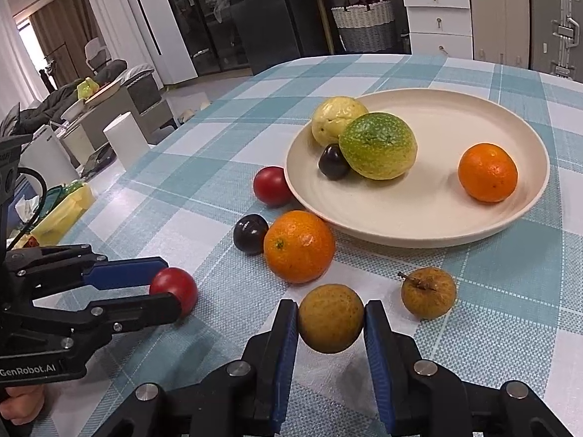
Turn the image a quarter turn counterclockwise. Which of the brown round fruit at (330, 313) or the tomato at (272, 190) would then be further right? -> The brown round fruit.
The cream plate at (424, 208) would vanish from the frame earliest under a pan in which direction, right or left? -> Left.
